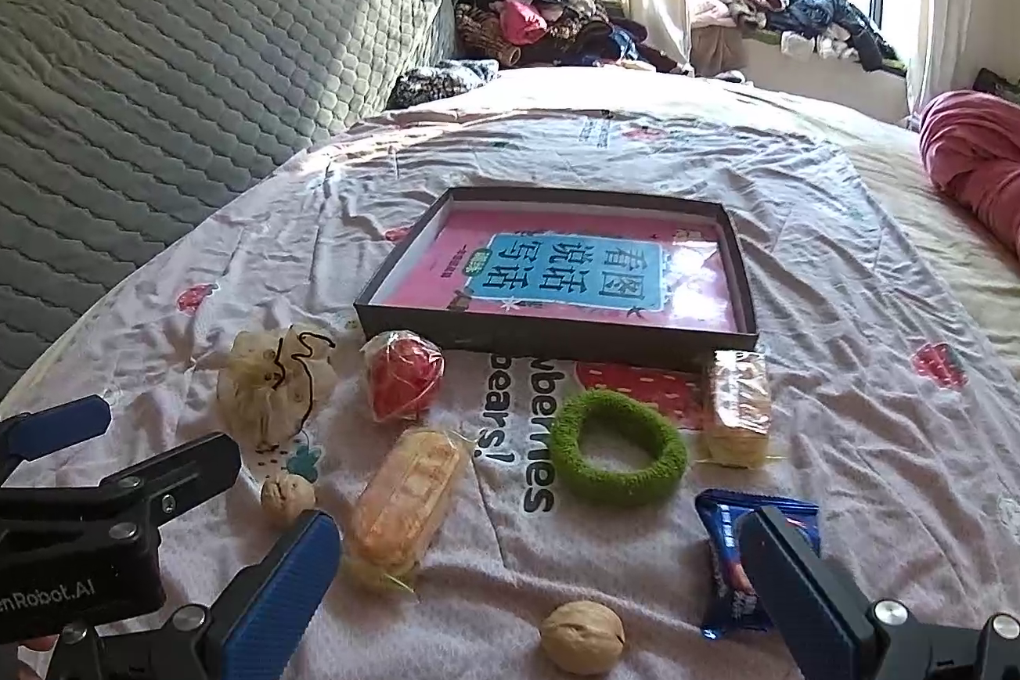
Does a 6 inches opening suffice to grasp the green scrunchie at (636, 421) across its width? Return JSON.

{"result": true}

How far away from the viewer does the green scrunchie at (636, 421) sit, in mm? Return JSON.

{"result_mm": 281}

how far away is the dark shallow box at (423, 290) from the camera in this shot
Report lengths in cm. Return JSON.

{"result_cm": 41.2}

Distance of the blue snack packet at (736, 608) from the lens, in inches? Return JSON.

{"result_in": 7.1}

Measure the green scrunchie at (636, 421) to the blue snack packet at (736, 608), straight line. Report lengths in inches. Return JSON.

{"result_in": 5.1}

